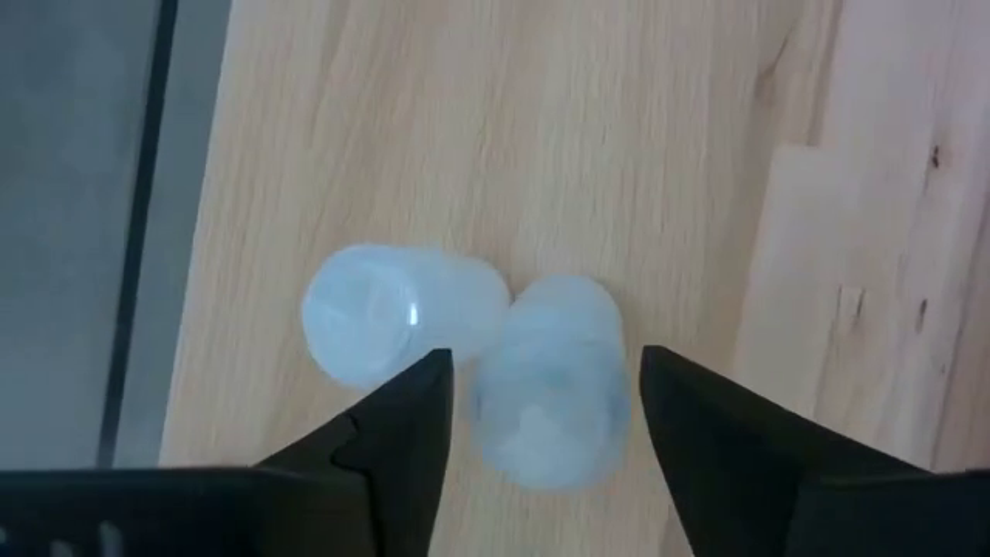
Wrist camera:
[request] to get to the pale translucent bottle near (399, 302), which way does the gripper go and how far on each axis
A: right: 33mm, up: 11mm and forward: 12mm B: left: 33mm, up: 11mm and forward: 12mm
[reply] B
